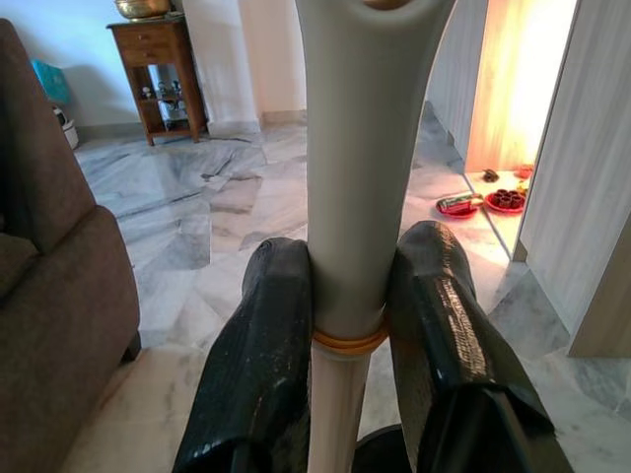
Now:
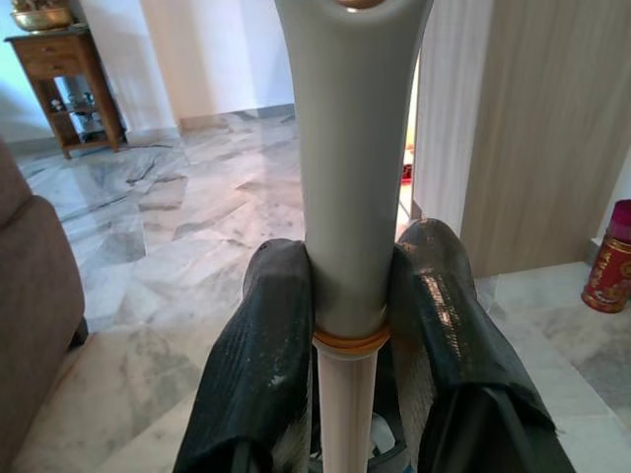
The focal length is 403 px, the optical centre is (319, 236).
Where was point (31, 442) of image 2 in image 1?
[66, 471]
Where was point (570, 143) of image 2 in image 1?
out of view
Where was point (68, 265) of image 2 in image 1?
[125, 281]
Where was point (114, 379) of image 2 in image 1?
[158, 411]
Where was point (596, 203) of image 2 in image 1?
out of view
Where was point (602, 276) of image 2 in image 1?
out of view
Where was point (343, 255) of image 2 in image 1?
moved
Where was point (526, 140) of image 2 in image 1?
out of view
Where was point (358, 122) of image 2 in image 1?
moved
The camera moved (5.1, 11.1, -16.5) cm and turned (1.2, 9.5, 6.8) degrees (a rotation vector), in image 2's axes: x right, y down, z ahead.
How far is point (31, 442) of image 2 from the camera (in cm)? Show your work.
Same point in image 1: (66, 471)
Lens distortion: small
Corrected for the turn = (66, 471) rotated by (-1.2, -9.5, -6.8) degrees = (-7, 550)
Parallax in y = 550 - 442 = 108 px
Pixels from centre = 550 - 236 = 314 px
Depth = (focal length * move down - pixels from centre * move ahead) / parallax = (403 * 11.1 - 314 * (-16.5)) / 108 = (4473.3 - (-5181)) / 108 = 9654.3 / 108 = 89.4 cm
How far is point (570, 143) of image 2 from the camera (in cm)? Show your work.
Same point in image 1: out of view, so can't triangulate
Depth by eye ≈ 98.6 cm
